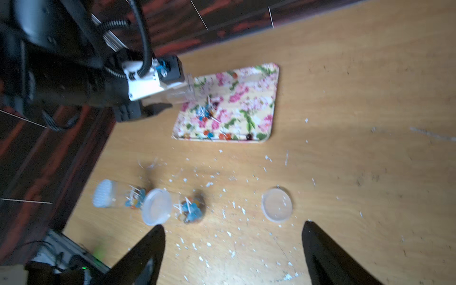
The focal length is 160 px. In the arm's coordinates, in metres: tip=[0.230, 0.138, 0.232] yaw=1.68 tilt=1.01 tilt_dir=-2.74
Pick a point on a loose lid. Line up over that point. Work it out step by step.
Loose lid: at (276, 205)
Where the gripper would land: (285, 231)
Gap right in the picture ≈ -0.009 m
Gap up in the picture ≈ 0.040 m
Picture right, in the arm's axes = (cos(yaw), sin(yaw)) = (cos(1.68), sin(1.68)) = (-0.109, 0.994)
Picture up, in the arm's axes = (-sin(yaw), cos(yaw)) = (-0.994, -0.109)
Move = gap right × picture right + gap up × picture up = -0.009 × (-0.109, 0.994) + 0.040 × (-0.994, -0.109) = (-0.039, -0.013) m
Target = tip + move = (0.230, 0.138) + (-0.039, -0.013) = (0.191, 0.125) m
Length of the move = √((-0.039)² + (-0.013)²) = 0.041 m
Already lined up (within 0.02 m)? 0.041 ≥ 0.02, so no
